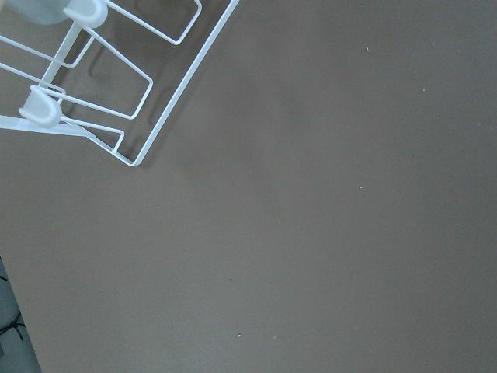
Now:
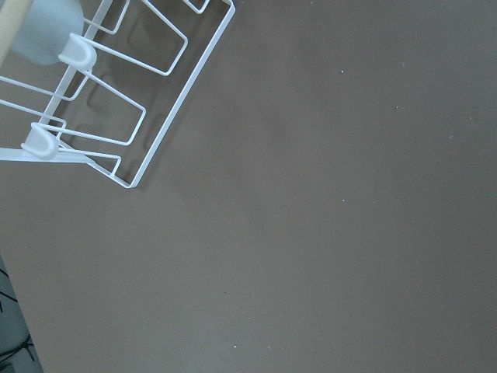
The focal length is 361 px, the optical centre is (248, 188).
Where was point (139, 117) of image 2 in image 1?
[145, 89]
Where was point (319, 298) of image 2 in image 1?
[330, 288]
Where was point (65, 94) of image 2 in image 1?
[65, 60]
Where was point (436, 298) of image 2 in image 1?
[453, 292]
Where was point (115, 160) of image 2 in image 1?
[118, 135]
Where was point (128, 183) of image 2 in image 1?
[131, 161]
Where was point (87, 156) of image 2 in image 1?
[87, 129]
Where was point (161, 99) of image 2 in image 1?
[170, 70]
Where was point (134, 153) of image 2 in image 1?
[139, 128]
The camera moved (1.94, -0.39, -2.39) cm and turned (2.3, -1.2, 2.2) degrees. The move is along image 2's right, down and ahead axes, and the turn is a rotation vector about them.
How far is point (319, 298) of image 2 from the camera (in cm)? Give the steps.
Match in image 1: (330, 288)
Lens distortion: small
Without the rotation = (330, 288) rotated by (-2.3, 1.2, -2.2) degrees = (343, 301)
Parallax in x = 343 − 319 = 24 px
Pixels from centre = 343 − 248 = 95 px
Depth = (focal length × move right − pixels from centre × move ahead) / parallax = (361 × 1.94 − 95 × (-2.39)) / 24 = (700.34 − (-227.05)) / 24 = 927.39 / 24 = 38.6 cm
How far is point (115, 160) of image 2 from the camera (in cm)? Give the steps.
Match in image 1: (118, 135)
Lens distortion: small
Without the rotation = (118, 135) rotated by (-2.3, 1.2, -2.2) degrees = (125, 155)
Parallax in x = 125 − 115 = 10 px
Pixels from centre = 125 − 248 = -123 px
Depth = (focal length × move right − pixels from centre × move ahead) / parallax = (361 × 1.94 − (-123) × (-2.39)) / 10 = (700.34 − 293.97) / 10 = 406.37 / 10 = 40.6 cm
